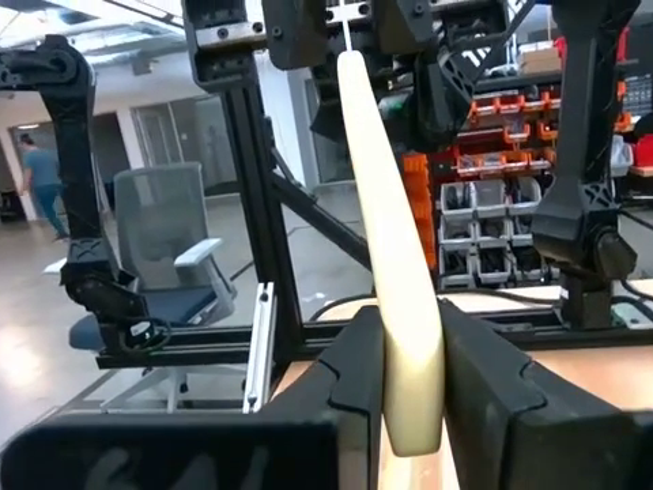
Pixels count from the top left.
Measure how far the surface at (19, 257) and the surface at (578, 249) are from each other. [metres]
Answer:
Roughly 5.657 m.
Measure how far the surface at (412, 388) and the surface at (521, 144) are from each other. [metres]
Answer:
Roughly 2.137 m.
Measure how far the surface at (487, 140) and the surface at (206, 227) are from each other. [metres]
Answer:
Roughly 1.363 m.
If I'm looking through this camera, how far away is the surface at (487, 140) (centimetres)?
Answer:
Roughly 206.6 cm.
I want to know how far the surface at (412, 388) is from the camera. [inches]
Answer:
Roughly 3.4 in.
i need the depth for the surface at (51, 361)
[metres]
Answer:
Roughly 2.638 m.
